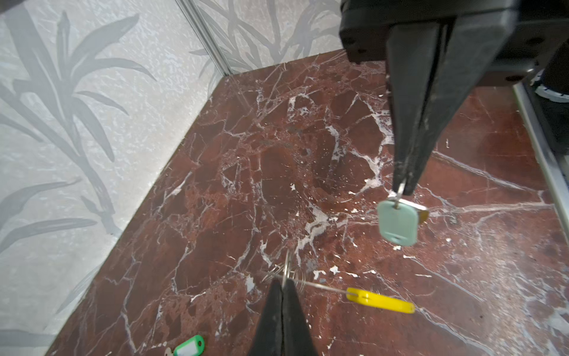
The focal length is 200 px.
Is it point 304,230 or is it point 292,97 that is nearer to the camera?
point 304,230

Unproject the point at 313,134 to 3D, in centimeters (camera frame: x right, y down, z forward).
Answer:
(6.1, -8.0, 40.4)

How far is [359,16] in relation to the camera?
4.05 inches

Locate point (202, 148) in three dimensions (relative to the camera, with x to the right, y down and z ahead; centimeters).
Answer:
(-21.4, -7.2, 52.8)

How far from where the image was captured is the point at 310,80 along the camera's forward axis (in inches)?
20.08

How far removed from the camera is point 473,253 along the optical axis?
21.9 cm

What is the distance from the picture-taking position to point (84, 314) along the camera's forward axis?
1.239 ft

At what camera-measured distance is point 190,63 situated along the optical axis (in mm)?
653

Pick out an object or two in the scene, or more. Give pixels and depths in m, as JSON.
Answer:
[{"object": "mint key", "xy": [397, 223], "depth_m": 0.120}]

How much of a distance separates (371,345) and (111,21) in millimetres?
759

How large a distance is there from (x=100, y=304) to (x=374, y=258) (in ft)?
1.63

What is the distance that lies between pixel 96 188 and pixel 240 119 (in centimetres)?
36.4

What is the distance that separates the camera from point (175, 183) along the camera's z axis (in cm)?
49.0

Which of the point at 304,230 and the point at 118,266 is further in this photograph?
the point at 118,266

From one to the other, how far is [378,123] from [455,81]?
0.29 m

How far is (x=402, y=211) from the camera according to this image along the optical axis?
116mm

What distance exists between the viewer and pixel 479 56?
0.08 meters

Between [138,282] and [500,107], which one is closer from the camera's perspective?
[500,107]
